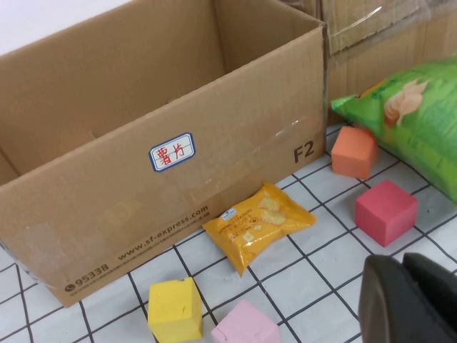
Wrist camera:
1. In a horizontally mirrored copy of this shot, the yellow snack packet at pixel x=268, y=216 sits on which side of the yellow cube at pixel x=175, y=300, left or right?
Left
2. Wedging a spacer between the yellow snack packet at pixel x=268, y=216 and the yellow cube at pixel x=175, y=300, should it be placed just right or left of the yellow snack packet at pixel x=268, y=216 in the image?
Left
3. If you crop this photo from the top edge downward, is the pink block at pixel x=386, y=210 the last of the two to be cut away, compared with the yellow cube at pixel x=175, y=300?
No
